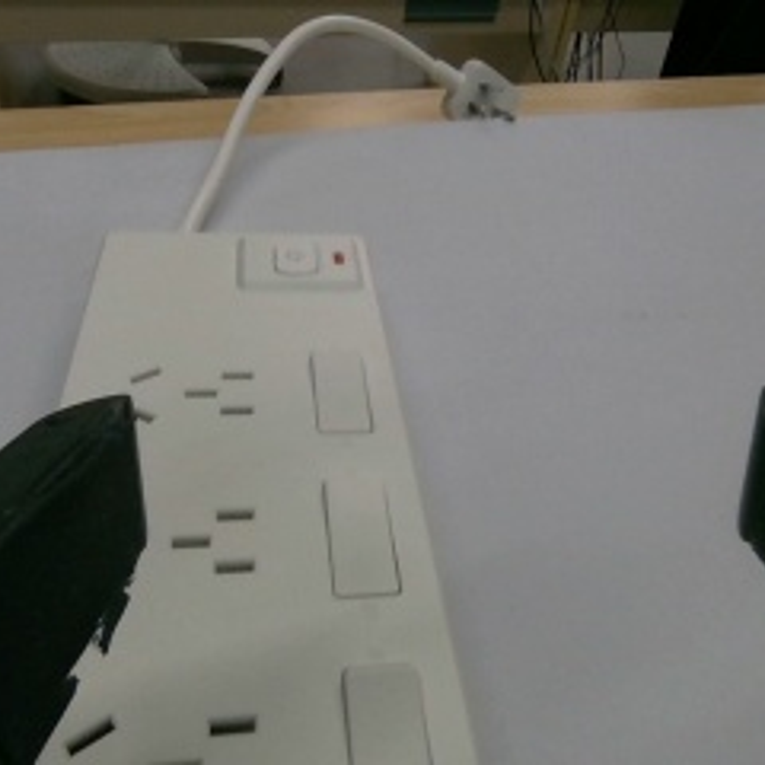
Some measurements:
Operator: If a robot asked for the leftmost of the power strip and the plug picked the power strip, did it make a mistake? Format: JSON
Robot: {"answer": "no"}
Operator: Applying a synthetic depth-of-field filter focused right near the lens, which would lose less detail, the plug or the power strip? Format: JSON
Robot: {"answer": "the power strip"}
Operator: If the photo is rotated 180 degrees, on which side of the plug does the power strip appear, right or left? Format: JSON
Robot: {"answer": "right"}
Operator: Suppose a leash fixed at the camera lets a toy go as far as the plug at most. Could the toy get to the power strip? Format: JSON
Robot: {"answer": "yes"}
